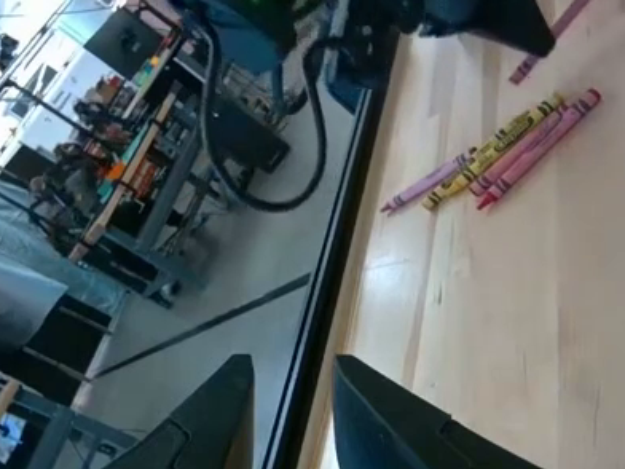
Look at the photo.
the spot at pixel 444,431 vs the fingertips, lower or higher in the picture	lower
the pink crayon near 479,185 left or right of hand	right
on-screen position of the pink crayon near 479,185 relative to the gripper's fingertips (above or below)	above
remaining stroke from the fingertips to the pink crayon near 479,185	26.0 centimeters
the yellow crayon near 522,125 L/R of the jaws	right
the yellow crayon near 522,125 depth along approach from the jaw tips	26.7 centimeters
